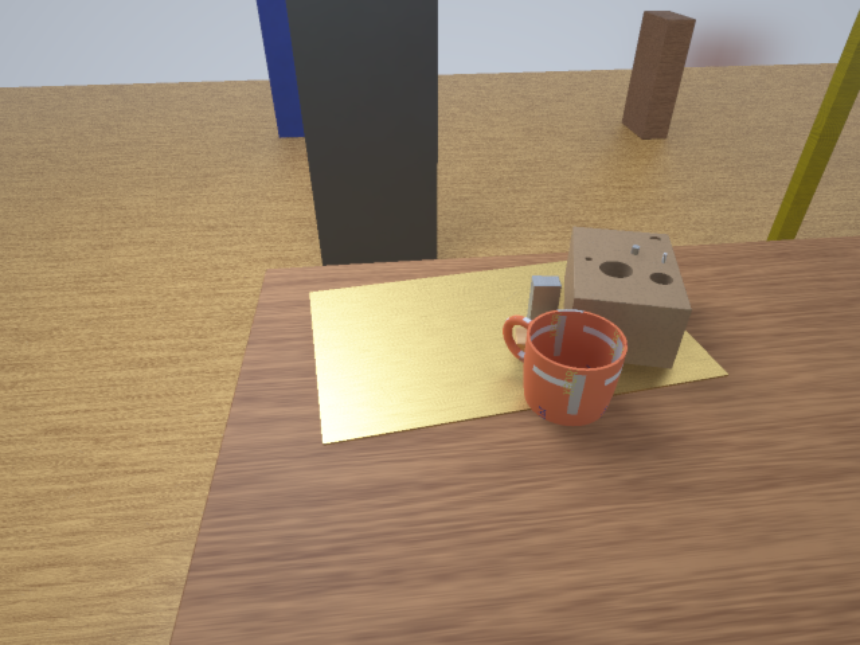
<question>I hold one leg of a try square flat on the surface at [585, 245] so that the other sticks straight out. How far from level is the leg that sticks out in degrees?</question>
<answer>Approximately 90°.</answer>
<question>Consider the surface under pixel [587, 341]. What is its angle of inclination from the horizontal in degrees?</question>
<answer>Approximately 88°.</answer>
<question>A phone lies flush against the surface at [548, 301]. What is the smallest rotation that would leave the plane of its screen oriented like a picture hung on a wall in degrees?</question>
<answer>Approximately 0°.</answer>
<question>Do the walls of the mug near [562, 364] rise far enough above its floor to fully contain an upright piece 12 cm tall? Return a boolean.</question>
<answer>False</answer>
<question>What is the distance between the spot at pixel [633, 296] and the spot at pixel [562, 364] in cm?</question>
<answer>Approximately 14 cm.</answer>
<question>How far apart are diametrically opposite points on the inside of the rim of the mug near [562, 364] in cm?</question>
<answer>Approximately 9 cm.</answer>
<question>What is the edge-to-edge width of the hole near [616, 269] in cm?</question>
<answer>Approximately 4 cm.</answer>
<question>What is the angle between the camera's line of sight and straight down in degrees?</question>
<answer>Approximately 53°.</answer>
